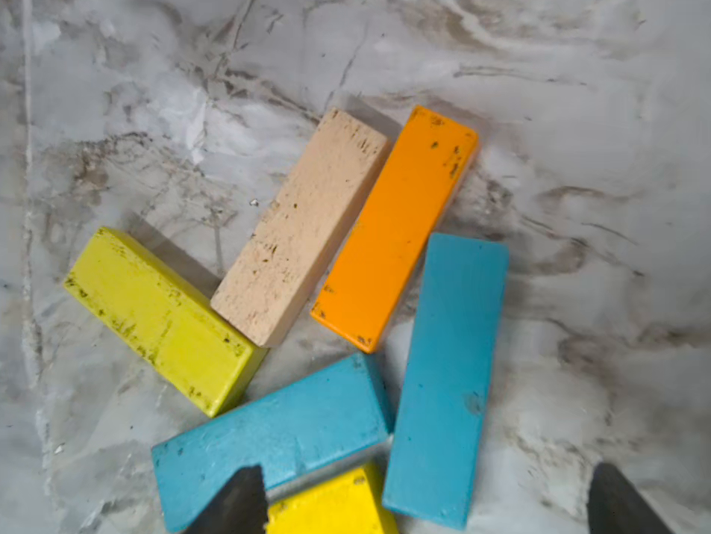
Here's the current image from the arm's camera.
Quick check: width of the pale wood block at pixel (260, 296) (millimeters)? 31 millimeters
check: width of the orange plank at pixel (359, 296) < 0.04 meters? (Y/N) Y
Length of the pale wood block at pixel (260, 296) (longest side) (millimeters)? 89 millimeters
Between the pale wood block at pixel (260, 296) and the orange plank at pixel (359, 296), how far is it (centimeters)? 4.0 centimeters
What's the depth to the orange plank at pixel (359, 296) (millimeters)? 188 millimeters
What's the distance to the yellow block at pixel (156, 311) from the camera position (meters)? 0.201 meters
